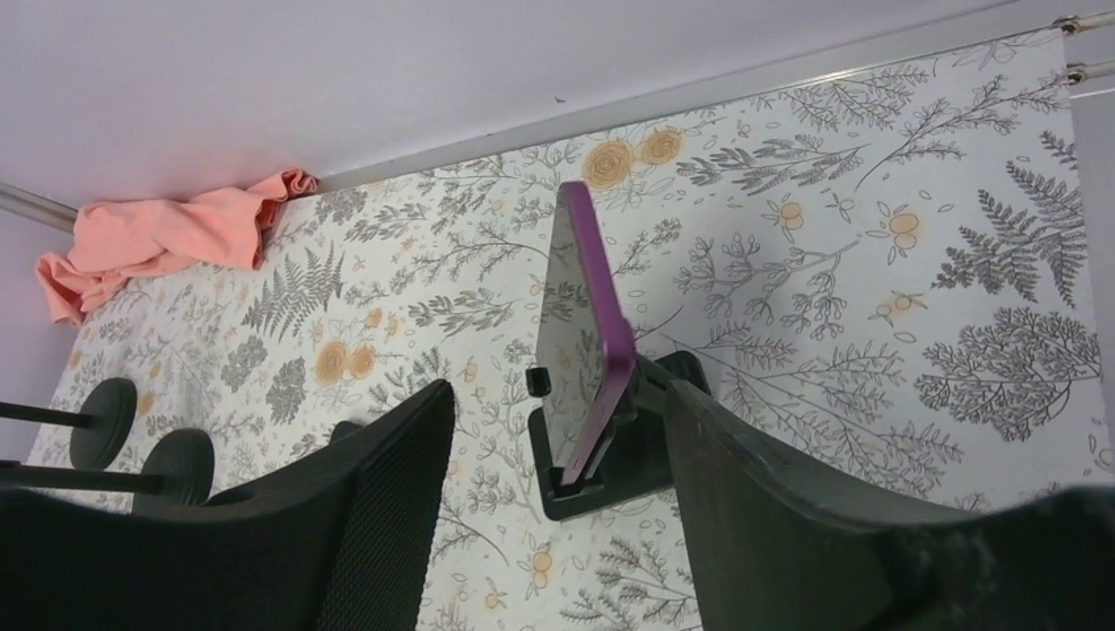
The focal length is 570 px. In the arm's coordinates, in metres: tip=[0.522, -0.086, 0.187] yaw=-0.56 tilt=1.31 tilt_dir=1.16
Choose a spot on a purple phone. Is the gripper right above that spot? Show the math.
Purple phone: at (587, 338)
Spot straight below the gripper: (597, 408)
Offset right in the picture ≈ -0.001 m
Offset up in the picture ≈ 0.020 m
Picture right, in the arm's axes = (cos(yaw), sin(yaw)) = (cos(-0.56), sin(-0.56)) = (0.847, -0.531)
Picture up, in the arm's axes = (-sin(yaw), cos(yaw)) = (0.531, 0.847)
Move = offset right × picture right + offset up × picture up = -0.001 × (0.847, -0.531) + 0.020 × (0.531, 0.847) = (0.010, 0.017) m
Target = tip + move = (0.522, -0.086) + (0.010, 0.017) = (0.532, -0.069) m
Distance to move = √(0.010² + 0.017²) = 0.01972 m
Lined up (within 0.02 m)? 0.01972 < 0.02, so yes
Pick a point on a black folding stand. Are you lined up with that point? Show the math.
Black folding stand: at (633, 473)
Spot straight below the gripper: (597, 408)
Offset right in the picture ≈ -0.056 m (measured parallel to the ground, though from here the point appears right of the landing spot)
Offset up in the picture ≈ 0.001 m
Picture right, in the arm's axes = (cos(yaw), sin(yaw)) = (cos(-0.56), sin(-0.56)) = (0.847, -0.531)
Picture up, in the arm's axes = (-sin(yaw), cos(yaw)) = (0.531, 0.847)
Move = offset right × picture right + offset up × picture up = -0.056 × (0.847, -0.531) + 0.001 × (0.531, 0.847) = (-0.047, 0.031) m
Target = tip + move = (0.522, -0.086) + (-0.047, 0.031) = (0.475, -0.055) m
Distance to move = √((-0.047)² + 0.031²) = 0.056 m
Lined up (within 0.02 m)? 0.056 ≥ 0.02, so no
